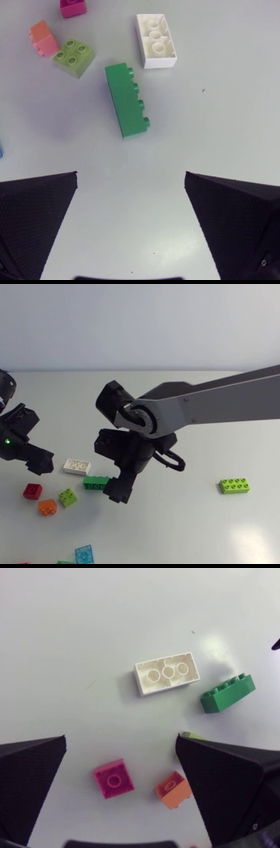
Relative to the camera, point (247, 739) sits at a depth of 0.205 metres.
The distance from the camera to the small orange brick at (173, 789) is 0.158 metres.
Along the camera's viewing axis, point (200, 806) is 0.082 metres out.
Looking through the camera, the small red brick at (114, 778) is about 0.164 metres away.
From the look of it, point (24, 832) is 0.054 metres from the camera.
With point (29, 815) set to zero depth, point (63, 688) sits at 0.119 metres.
The distance of point (63, 688) from the small red brick at (114, 778) is about 0.110 metres.
